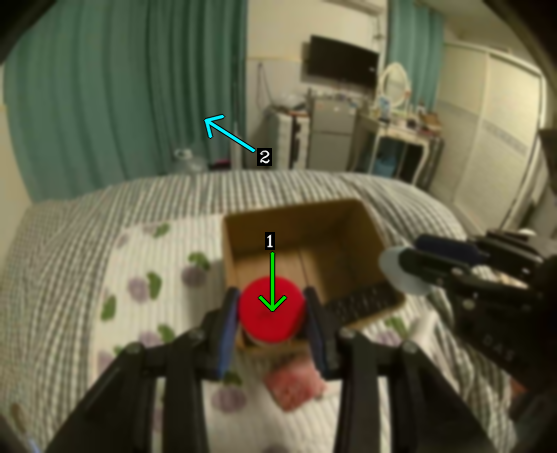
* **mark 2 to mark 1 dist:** 212 centimeters
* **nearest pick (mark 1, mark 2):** mark 1
